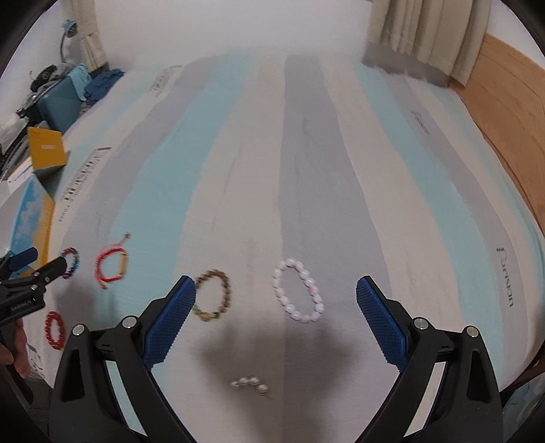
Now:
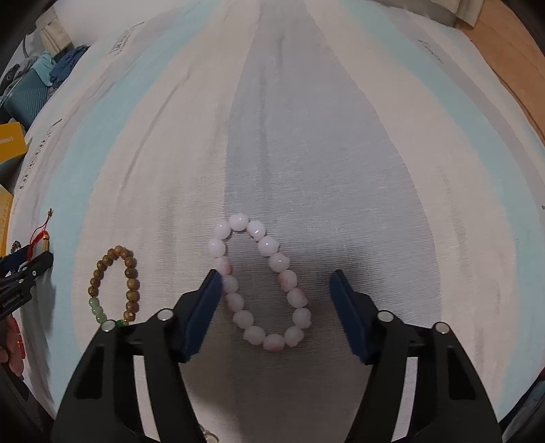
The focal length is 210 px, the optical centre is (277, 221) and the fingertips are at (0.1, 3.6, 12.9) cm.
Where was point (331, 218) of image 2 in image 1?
[337, 265]
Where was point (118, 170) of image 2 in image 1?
[203, 219]
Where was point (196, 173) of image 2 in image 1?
[263, 232]
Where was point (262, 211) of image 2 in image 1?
[302, 258]
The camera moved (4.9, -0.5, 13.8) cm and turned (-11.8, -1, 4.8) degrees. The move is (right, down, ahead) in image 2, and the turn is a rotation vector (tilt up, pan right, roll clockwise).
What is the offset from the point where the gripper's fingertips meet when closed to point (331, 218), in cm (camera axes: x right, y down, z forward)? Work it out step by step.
Match in image 1: (337, 265)
Lens distortion: small
With the camera's turn undone = (337, 265) rotated by (11.8, 1, -4.8) degrees = (341, 216)
Disparity in x = 341 - 331 = 10 px
Pixels from centre = 341 - 277 = 64 px
Depth = (focal length × move right - pixels from centre × move ahead) / disparity = (210 × 4.9 - 64 × 13.8) / 10 = (1029 - 883.2) / 10 = 145.8 / 10 = 14.6 cm
Right of the camera = (x - centre x) × depth / focal length = (331 - 277) × 14.6 / 210 = 3.8 cm
Down from the camera = (y - centre y) × depth / focal length = (218 - 221) × 14.6 / 210 = -0.2 cm
From the fingertips = (right, down, depth) - fingertips = (3.8, -0.2, 14.6) - (0.1, 3.6, 12.9) = (3.7, -3.8, 1.7) cm
Would the fingertips close on that exact spot? no
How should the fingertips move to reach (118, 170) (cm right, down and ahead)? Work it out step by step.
Match in image 1: (203, 219)
Lens distortion: too large to triangulate
Depth by eye ≈ 16.1 cm
Right of the camera ≈ -15.9 cm
Down from the camera ≈ -5.1 cm
From the fingertips = (right, down, depth) - fingertips = (-15.9, -5.1, 16.1) - (0.1, 3.6, 12.9) = (-16.0, -8.7, 3.2) cm
Would the fingertips close on that exact spot? no
